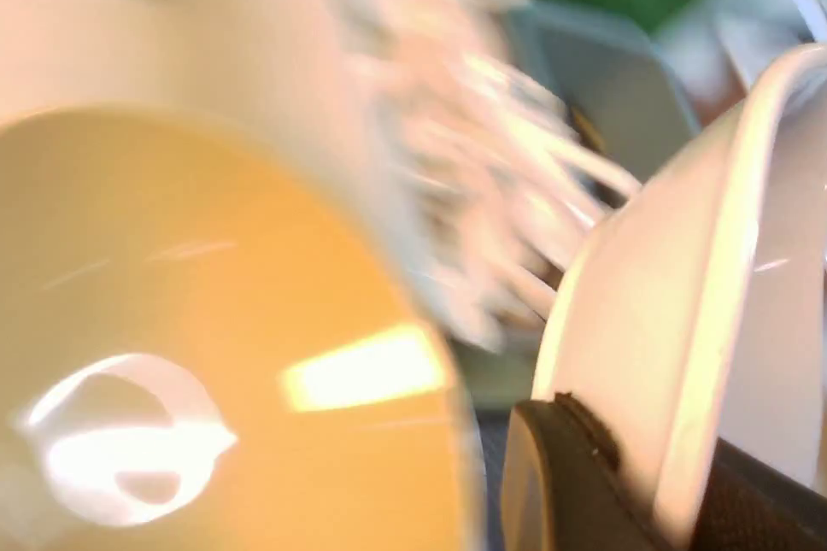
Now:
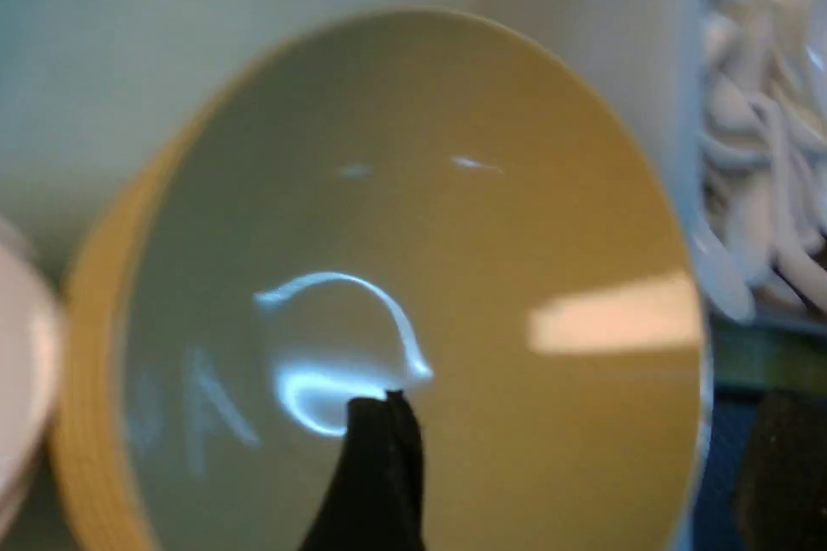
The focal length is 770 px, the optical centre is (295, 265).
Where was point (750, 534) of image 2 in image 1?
on the gripper
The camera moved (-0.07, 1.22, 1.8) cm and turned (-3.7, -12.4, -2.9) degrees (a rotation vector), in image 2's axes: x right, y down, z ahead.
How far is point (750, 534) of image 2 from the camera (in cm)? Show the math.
Match in image 1: it moves with the camera, so can't triangulate
Depth by eye ≈ 11.7 cm
